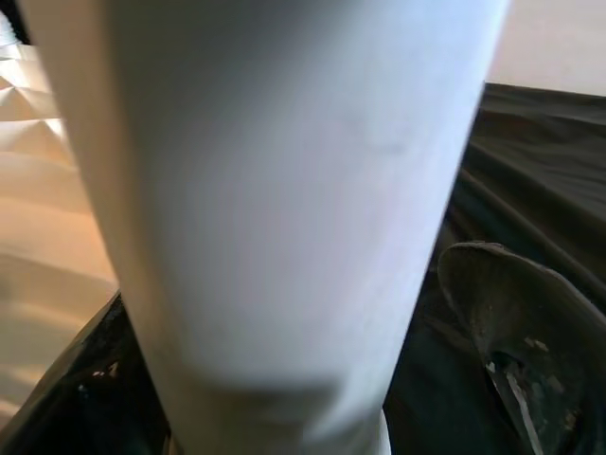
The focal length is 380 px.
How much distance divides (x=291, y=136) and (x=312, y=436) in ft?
0.157

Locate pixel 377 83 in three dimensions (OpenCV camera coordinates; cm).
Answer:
(0.8, -1.5, 4.1)

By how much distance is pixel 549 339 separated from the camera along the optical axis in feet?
0.209

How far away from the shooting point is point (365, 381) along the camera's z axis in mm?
61

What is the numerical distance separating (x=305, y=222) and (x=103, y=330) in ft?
0.130

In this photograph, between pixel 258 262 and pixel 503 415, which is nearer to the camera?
pixel 258 262

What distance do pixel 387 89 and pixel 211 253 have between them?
0.028 meters

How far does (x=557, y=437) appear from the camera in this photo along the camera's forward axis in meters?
0.061

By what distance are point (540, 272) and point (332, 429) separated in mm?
43

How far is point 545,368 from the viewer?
0.064m

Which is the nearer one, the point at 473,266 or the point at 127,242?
the point at 127,242

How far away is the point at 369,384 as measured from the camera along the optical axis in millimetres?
62

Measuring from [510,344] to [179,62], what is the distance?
7.2cm

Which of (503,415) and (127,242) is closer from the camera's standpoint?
(127,242)

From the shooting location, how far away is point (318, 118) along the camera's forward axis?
4.0cm

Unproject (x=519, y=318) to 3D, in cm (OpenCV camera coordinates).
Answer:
(3.9, 1.7, 6.9)

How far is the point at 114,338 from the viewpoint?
61 millimetres

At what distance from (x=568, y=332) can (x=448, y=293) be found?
1.30 inches

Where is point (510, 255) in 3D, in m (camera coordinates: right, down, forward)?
(0.037, 0.006, 0.068)

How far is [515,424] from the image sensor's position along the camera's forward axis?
2.74 inches

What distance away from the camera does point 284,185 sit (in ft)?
0.141
